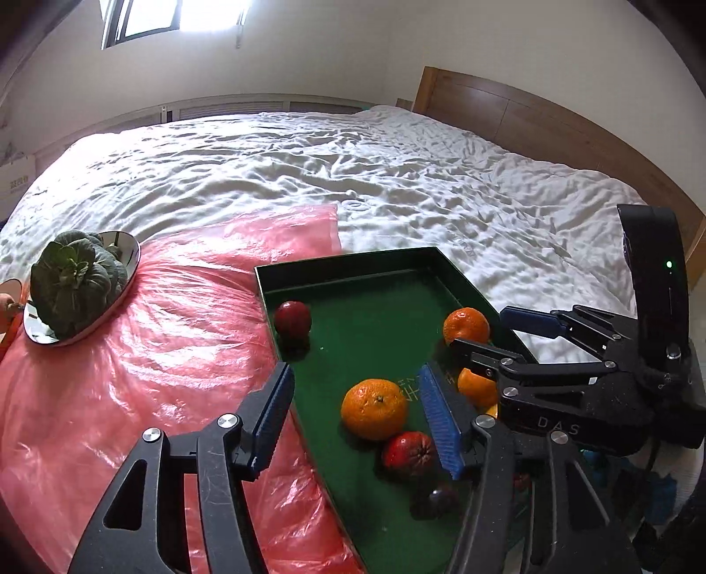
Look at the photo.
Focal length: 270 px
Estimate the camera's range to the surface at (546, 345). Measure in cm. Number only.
26.0
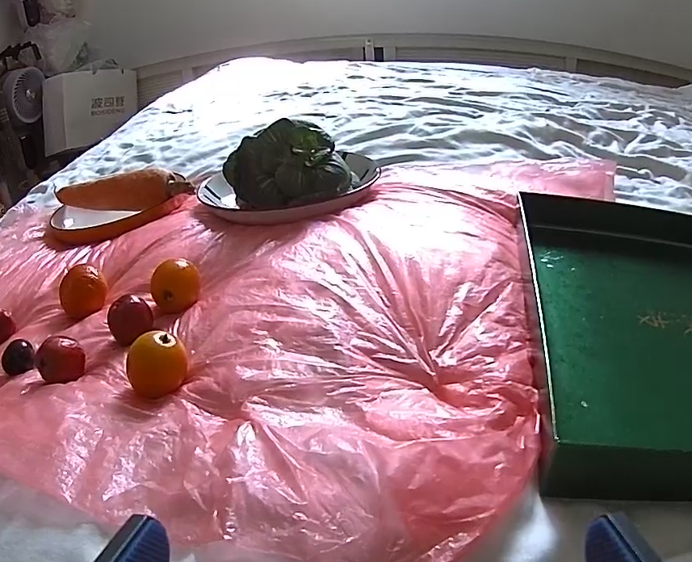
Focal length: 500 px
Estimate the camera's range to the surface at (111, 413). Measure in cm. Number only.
24.2
